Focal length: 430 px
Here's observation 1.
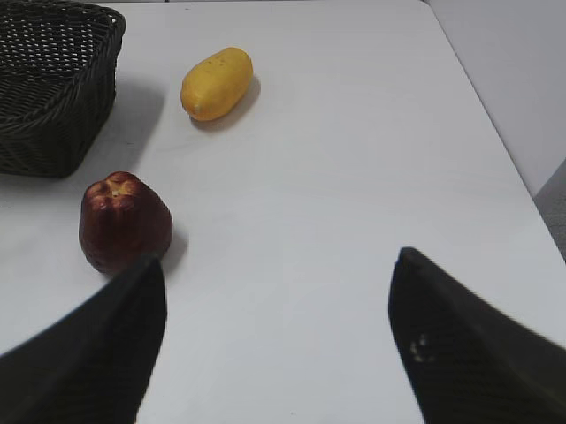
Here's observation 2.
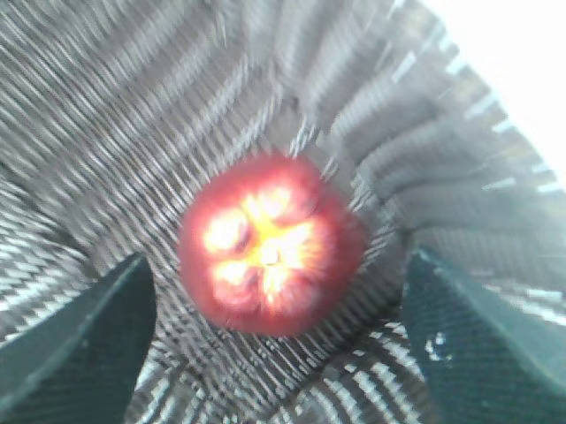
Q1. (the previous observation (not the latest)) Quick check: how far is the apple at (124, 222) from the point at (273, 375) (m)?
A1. 0.158

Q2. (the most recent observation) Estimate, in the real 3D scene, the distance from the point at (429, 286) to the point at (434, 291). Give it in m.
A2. 0.003

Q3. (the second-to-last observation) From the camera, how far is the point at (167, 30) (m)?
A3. 0.626

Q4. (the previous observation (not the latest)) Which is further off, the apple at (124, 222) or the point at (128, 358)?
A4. apple at (124, 222)

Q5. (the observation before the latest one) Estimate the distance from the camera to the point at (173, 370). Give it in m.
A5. 0.321

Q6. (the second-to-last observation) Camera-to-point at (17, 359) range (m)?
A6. 0.071

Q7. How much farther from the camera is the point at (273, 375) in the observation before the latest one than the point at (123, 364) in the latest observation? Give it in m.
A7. 0.220

